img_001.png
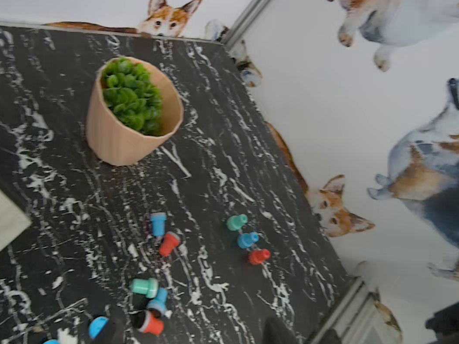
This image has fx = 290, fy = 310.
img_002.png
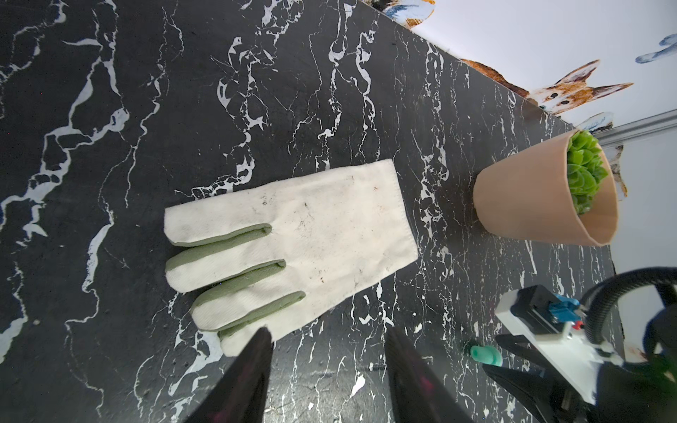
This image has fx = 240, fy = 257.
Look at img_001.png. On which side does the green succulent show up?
Left.
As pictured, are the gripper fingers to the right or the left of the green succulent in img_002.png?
Left.
